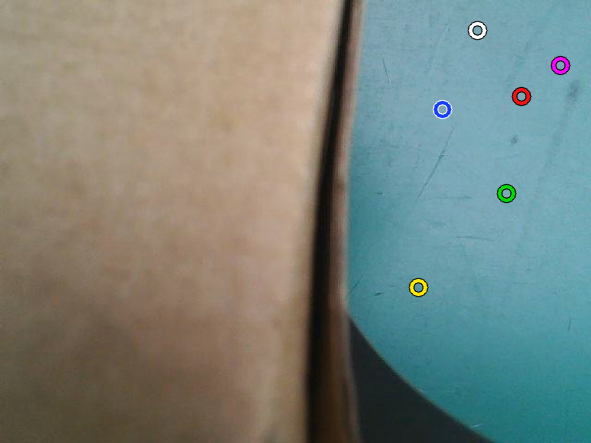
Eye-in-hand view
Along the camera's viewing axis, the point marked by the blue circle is 23.9 cm out.
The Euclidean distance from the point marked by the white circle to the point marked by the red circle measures 4.0 cm.
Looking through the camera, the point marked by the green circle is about 24.0 cm away.
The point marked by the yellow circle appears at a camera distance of 24.9 cm.
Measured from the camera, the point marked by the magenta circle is 23.2 cm away.
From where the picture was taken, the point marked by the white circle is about 23.3 cm away.
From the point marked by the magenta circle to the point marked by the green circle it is 6.9 cm.
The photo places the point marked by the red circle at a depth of 23.5 cm.
